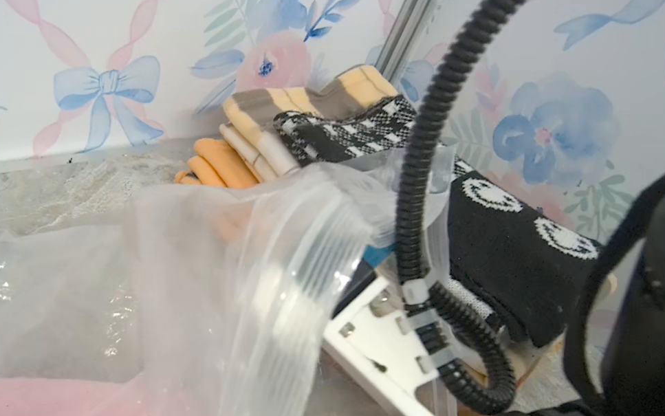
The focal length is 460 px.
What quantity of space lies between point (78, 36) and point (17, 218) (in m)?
0.21

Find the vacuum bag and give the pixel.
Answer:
[249,308]

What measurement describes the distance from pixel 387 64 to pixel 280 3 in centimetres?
27.8

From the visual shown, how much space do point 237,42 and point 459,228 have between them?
1.277ft

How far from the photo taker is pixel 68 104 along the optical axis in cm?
53.8

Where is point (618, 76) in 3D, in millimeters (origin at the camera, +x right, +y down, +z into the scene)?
(334, -143, 702)

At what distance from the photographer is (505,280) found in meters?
0.46

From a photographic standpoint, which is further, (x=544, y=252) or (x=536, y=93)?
(x=536, y=93)

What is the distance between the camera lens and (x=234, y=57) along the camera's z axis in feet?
2.24

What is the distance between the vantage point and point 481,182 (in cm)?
59.2

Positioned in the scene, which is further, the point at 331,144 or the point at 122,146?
the point at 122,146

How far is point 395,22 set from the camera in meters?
0.88

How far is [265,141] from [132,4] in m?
0.22

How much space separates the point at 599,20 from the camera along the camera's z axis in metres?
0.71

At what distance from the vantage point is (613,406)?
0.17 metres

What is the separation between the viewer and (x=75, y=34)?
50.2cm

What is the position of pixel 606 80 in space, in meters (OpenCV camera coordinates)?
(0.326, -0.142, 0.711)

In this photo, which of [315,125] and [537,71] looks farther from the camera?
[537,71]
